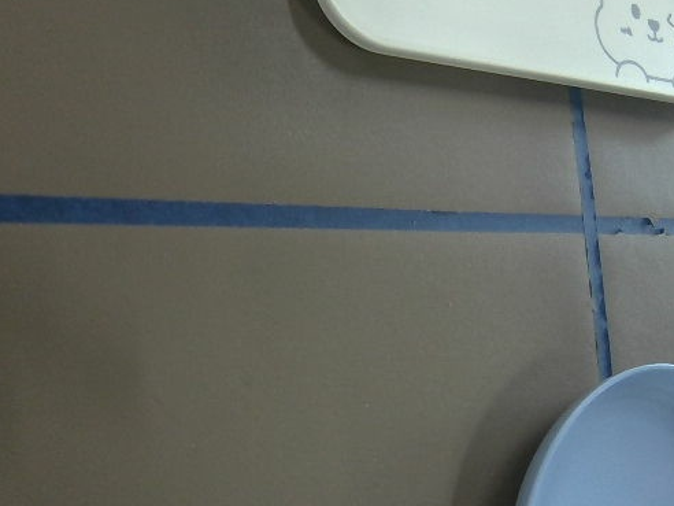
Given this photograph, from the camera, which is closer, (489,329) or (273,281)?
(273,281)

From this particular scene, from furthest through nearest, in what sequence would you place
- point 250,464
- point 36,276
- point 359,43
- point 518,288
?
point 518,288
point 359,43
point 250,464
point 36,276

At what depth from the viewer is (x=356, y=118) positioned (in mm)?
292

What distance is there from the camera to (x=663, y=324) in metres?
0.361

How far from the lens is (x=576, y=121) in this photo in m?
0.352

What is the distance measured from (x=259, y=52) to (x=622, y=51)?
0.742 ft

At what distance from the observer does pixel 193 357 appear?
0.803 feet

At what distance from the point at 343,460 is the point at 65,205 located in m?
0.148

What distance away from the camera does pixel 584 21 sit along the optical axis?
0.363m

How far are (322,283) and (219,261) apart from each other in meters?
0.045

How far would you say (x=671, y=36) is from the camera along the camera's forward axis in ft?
1.304

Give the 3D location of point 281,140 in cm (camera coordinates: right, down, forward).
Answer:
(-2.3, -4.8, 27.4)

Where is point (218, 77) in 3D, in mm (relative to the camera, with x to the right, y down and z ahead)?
(-48, -72, 266)

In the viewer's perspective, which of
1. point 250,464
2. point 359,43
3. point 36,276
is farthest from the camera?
point 359,43

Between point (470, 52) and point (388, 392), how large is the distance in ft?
0.568

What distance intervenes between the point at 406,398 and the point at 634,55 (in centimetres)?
25.4

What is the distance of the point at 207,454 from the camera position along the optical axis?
0.792ft

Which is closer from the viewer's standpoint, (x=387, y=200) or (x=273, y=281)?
(x=273, y=281)

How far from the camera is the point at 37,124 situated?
234 millimetres

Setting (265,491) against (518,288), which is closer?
(265,491)

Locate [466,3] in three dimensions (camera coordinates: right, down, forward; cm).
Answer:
(6.6, -12.6, 32.6)

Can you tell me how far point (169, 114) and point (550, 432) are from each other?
21.7 centimetres

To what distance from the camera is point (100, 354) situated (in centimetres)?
23.1
